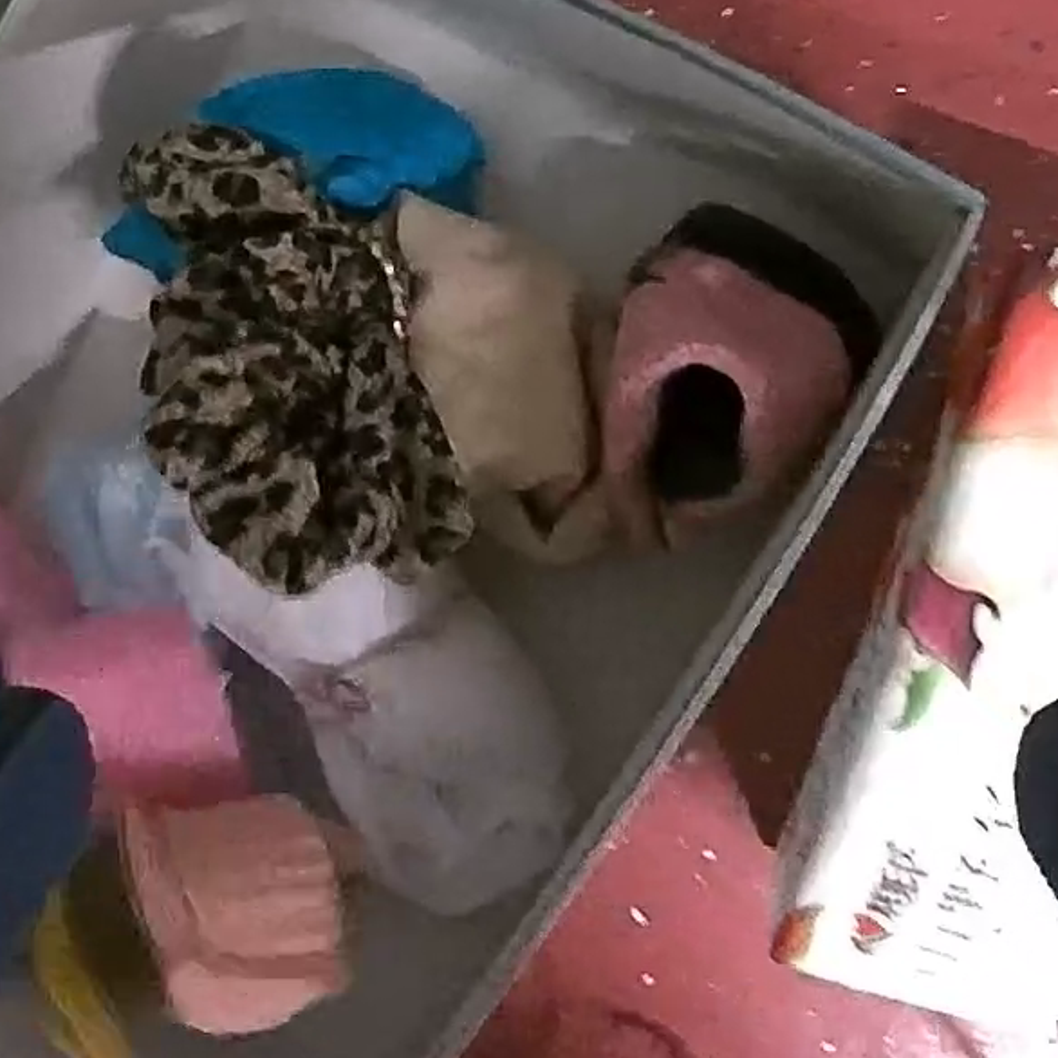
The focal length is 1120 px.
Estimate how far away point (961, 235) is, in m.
0.156
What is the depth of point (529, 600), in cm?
26.8
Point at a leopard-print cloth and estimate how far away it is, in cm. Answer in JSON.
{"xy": [289, 419], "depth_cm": 23.0}
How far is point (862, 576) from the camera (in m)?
0.247
